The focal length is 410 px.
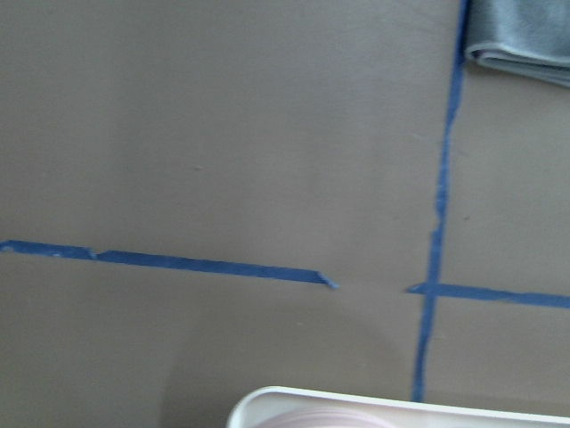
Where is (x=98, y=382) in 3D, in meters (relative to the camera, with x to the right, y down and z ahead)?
(-0.148, 0.134, 0.324)

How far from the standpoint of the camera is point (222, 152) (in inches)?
12.76

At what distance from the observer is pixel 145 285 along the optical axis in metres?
0.324

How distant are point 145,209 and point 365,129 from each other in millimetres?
184

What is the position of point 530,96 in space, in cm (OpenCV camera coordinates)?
(19.3, -9.2, 32.4)

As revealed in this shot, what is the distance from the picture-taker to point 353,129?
32.4 centimetres

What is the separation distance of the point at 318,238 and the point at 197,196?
3.97 inches

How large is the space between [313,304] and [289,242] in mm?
52

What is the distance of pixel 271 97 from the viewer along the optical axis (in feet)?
1.062

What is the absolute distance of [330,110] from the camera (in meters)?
0.324

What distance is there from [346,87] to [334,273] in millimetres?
146

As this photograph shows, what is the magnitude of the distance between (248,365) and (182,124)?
0.645 feet

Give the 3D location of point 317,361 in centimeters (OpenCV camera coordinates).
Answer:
(2.5, 11.7, 32.4)

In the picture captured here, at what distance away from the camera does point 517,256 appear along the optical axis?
0.325m

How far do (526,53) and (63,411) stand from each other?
0.451 metres

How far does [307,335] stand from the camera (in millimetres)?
325

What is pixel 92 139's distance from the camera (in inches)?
12.74

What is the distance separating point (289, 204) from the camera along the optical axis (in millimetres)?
325
